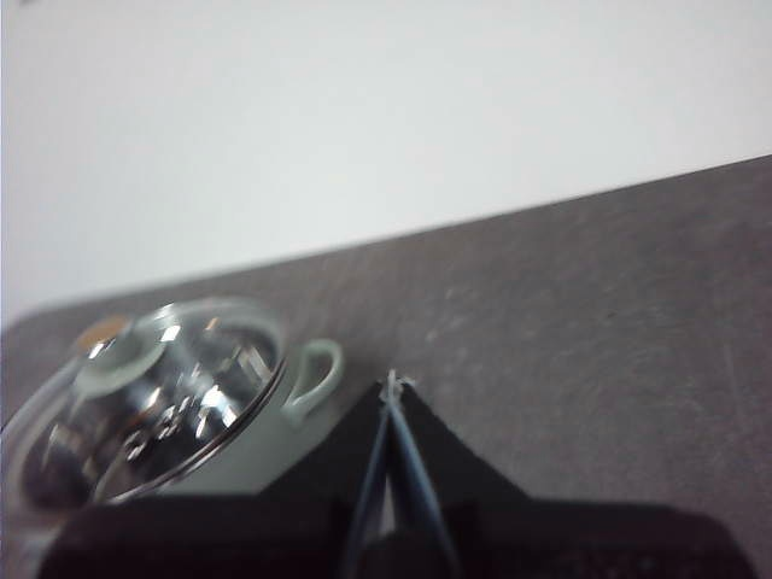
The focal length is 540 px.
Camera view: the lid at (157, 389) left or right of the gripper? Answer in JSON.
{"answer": "left"}
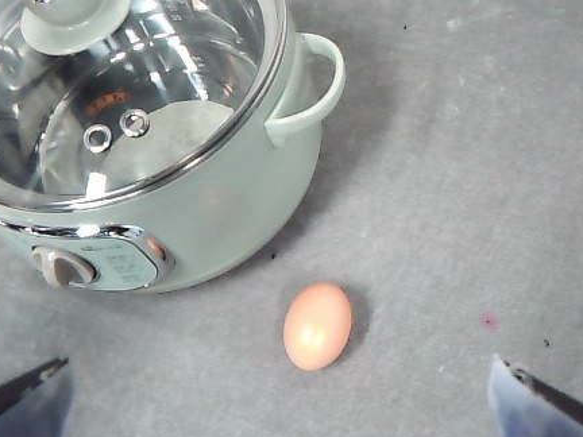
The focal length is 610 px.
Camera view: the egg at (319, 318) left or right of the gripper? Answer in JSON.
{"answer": "right"}
